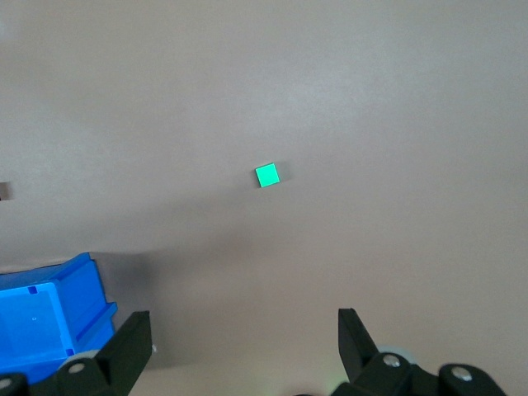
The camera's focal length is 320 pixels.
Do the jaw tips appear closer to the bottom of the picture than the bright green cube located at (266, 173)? yes
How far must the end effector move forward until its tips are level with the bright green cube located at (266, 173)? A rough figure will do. 43 centimeters
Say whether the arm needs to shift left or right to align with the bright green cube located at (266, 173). right
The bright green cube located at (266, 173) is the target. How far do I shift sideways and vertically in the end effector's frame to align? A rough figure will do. 2 centimeters to the right; 6 centimeters up
